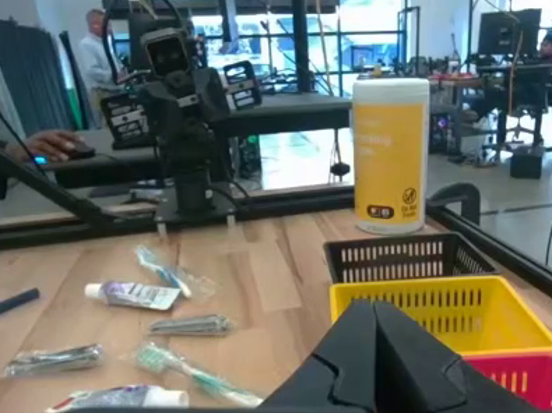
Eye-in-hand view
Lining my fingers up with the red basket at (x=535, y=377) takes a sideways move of 0.120 m right.
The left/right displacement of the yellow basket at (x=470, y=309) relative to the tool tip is 0.109 m right.
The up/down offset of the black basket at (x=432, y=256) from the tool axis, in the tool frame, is 0.144 m down.
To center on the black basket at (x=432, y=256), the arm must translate right.
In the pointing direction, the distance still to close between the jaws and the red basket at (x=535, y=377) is 0.148 m.
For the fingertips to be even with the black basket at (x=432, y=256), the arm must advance 0.383 m.
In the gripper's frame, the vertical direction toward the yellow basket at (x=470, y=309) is down.
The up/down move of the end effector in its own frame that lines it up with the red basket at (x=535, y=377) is 0.132 m down.
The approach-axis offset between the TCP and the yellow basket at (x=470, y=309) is 0.262 m.
